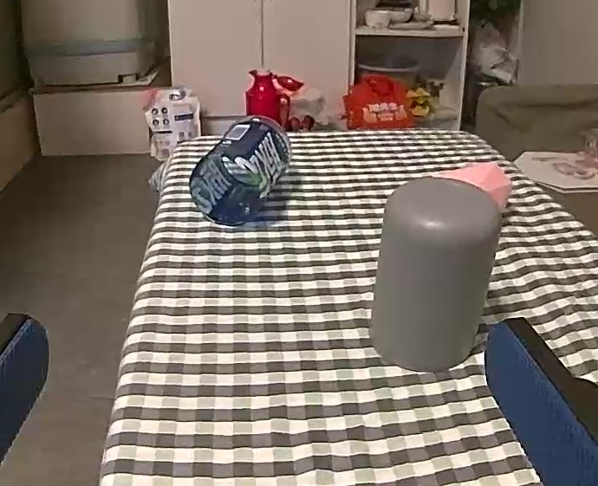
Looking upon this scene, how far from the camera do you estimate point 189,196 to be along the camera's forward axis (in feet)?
1.692

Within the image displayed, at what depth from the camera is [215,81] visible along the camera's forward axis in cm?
197.1

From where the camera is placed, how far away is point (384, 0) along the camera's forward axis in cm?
204.7

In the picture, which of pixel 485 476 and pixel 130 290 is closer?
pixel 485 476

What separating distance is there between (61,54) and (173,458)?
191.8 centimetres

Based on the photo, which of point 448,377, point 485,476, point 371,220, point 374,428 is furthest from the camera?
point 371,220

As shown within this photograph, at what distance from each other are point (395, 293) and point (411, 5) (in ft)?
6.896

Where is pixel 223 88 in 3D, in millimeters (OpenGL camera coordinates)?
(-292, 593, -1986)

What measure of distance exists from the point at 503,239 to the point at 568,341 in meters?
0.138

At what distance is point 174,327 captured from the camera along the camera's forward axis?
0.350 m

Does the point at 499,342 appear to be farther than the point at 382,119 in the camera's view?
No

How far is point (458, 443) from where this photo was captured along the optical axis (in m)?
0.267

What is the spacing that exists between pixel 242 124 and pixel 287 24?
154.1 cm

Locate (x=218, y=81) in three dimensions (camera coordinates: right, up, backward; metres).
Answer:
(-0.307, 0.620, -1.968)

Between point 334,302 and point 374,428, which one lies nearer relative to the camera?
point 374,428

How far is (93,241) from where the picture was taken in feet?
4.625

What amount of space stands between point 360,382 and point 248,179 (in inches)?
8.04

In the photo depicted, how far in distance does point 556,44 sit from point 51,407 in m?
2.058

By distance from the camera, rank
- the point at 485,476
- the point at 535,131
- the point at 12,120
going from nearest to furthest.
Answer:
the point at 485,476
the point at 535,131
the point at 12,120

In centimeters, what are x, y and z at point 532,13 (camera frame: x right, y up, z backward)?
(102.6, 94.8, -198.5)

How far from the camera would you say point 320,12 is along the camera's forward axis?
1.864 metres

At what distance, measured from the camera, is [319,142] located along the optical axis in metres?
0.651

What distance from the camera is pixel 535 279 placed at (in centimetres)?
39.1
